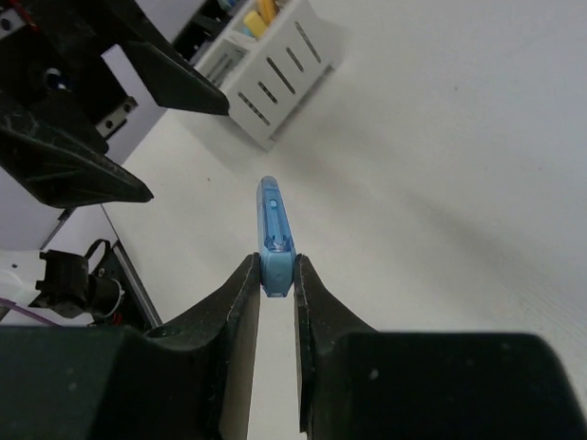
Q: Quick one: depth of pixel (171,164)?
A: about 722 millimetres
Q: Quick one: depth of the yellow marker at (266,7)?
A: about 538 millimetres
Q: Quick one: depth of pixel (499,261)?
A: about 384 millimetres
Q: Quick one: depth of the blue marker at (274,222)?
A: about 152 millimetres
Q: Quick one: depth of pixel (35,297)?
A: about 506 millimetres
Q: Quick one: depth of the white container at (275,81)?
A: about 539 millimetres
